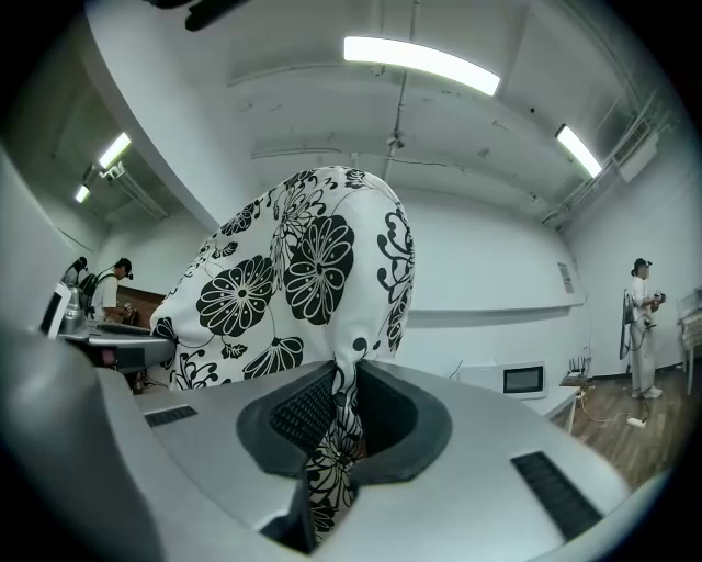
> Could you estimate how far the surface at (302, 291) is from the camera?
About 123 mm from the camera.
> Tell me which of the surface at (363, 416) and the cushion at pixel (295, 276) is more distant from the lens.
The cushion at pixel (295, 276) is the more distant one.
> Find the depth of the surface at (257, 349).
The surface at (257, 349) sits about 135 mm away.
> I need to know which is nearer the camera, the surface at (325, 338) or the surface at (317, 402).
The surface at (317, 402) is nearer the lens.
> How far is the surface at (324, 392) from me, looking through this camera?
Estimated at 80 mm.
> How far away does the surface at (347, 295) sit from the point where this was shot?
The surface at (347, 295) sits about 103 mm away.
